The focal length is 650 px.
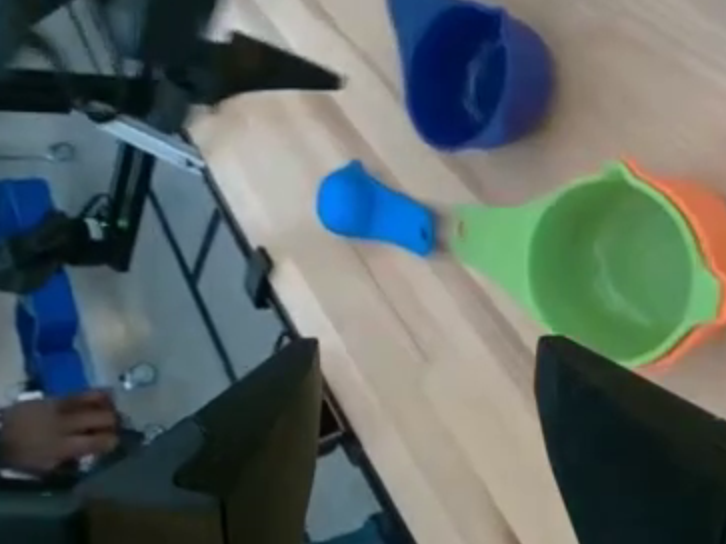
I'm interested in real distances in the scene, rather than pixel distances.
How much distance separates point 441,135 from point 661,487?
0.304 metres

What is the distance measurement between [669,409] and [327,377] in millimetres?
474

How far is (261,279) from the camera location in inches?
23.55

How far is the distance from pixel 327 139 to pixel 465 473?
0.872 feet

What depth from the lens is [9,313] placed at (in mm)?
3580

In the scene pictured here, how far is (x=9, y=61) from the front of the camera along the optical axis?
0.259m

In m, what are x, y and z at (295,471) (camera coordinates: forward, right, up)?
(0.085, -0.009, -0.026)

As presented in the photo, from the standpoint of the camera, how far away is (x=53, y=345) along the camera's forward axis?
3.439 meters

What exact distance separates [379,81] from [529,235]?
0.204 metres

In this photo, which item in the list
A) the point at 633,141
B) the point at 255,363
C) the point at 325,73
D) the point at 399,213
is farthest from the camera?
the point at 255,363

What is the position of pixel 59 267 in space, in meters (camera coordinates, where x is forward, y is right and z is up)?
(0.833, -0.393, 0.007)

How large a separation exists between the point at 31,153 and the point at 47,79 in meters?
3.765

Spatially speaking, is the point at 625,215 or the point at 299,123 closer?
the point at 625,215

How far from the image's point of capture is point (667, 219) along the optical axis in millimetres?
283

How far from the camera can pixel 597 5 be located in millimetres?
314

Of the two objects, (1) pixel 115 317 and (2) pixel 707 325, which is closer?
(2) pixel 707 325

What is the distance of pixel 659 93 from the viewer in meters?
0.295

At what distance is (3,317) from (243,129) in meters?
3.500

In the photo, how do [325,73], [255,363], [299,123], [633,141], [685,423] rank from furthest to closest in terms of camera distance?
[255,363]
[299,123]
[325,73]
[633,141]
[685,423]

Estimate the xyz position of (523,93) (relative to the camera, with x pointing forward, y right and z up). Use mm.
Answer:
(319, 80, 89)

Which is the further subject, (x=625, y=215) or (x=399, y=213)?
(x=399, y=213)

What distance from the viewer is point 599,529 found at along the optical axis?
0.084 meters

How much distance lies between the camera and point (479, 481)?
1.361ft
